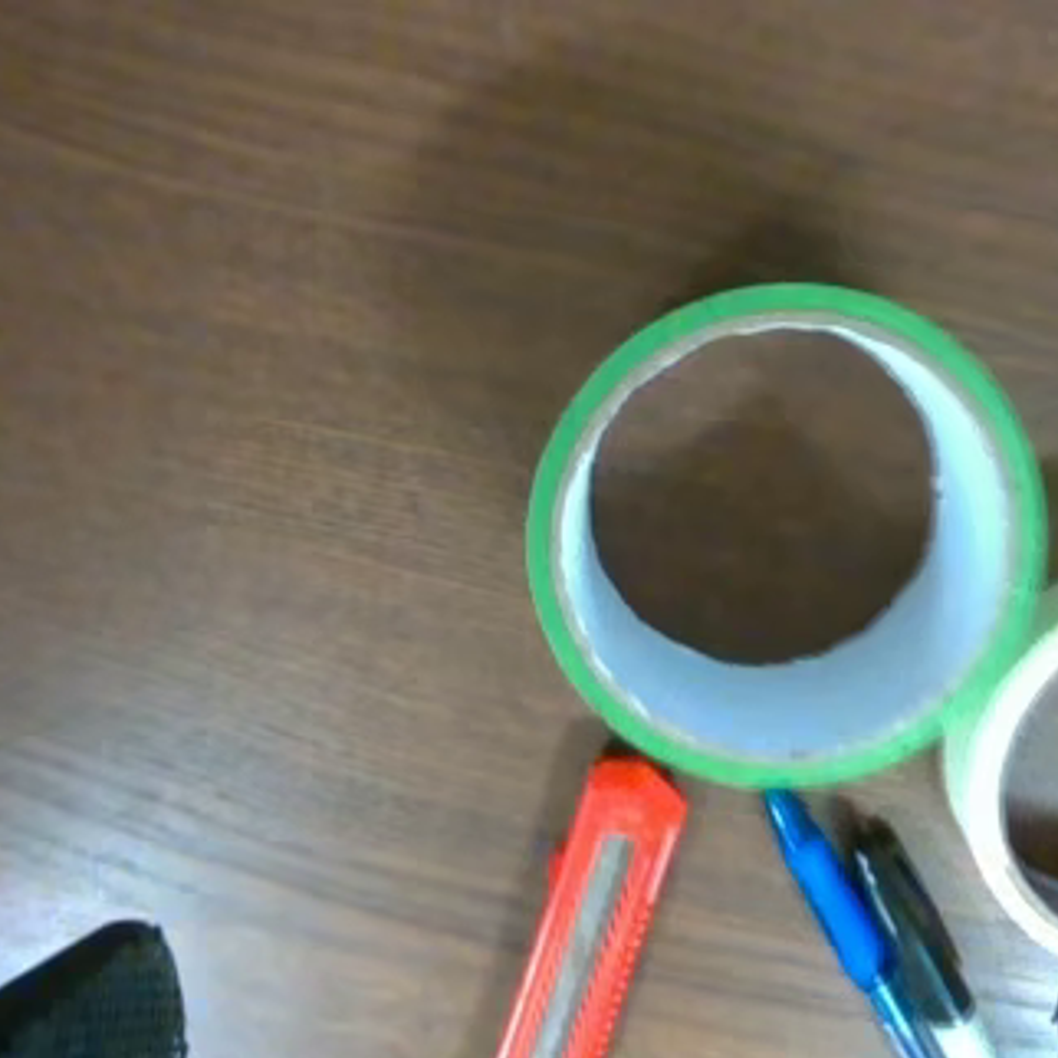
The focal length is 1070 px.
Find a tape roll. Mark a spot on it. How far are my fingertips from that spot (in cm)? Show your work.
Where the fingertips would meet: at (619, 970), depth ≈ 9.5 cm
Tape roll: at (793, 724), depth ≈ 21.2 cm
Forward = object depth − fingertip depth = 21.2 − 9.5 = 11.7 cm
Right of the fingertips ≈ 3.3 cm
Down from the fingertips ≈ -0.8 cm
Total distance = √(forward² + right² + down²) = √(11.7² + 3.3² + (-0.8)²) = 12.2 cm
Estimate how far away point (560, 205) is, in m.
0.222
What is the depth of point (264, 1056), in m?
0.279
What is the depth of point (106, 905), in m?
0.271
